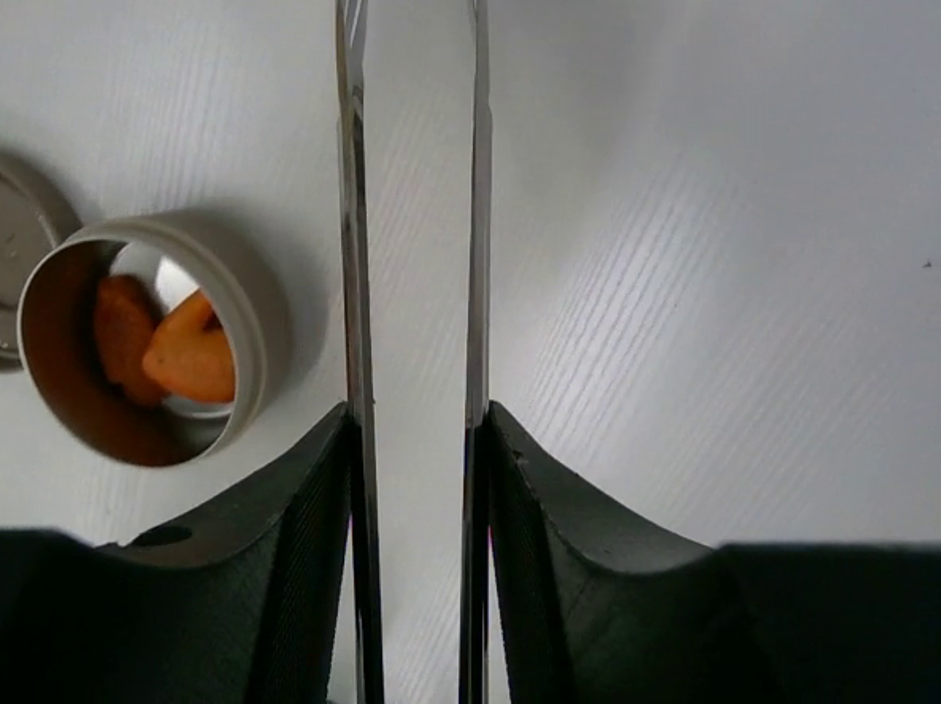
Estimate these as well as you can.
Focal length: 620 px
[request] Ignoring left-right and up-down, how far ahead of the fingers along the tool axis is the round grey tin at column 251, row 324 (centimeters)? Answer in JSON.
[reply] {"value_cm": 9.2}
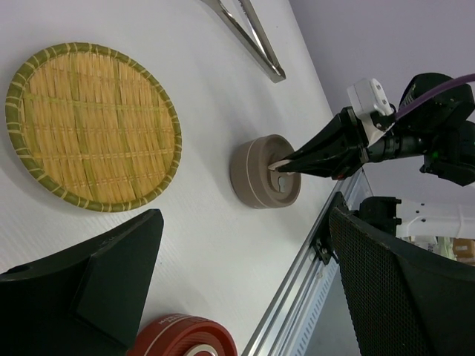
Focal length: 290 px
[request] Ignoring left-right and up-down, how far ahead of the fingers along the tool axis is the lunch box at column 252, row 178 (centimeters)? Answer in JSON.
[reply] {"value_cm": 19.8}
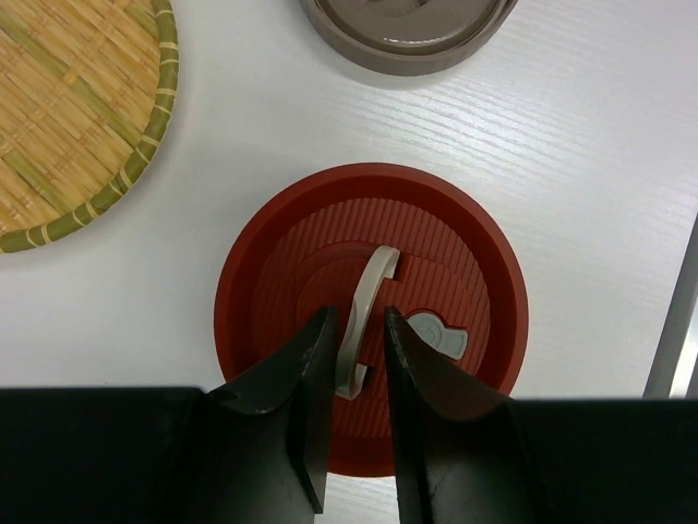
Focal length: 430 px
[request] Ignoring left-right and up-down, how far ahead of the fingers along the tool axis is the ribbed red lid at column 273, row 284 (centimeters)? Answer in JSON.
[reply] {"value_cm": 1.5}
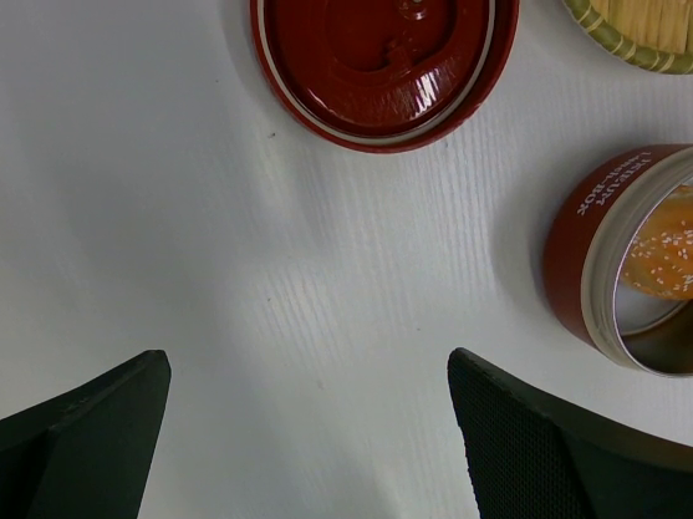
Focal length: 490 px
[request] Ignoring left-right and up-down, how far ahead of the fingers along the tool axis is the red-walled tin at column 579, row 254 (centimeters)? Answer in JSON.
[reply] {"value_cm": 9.1}
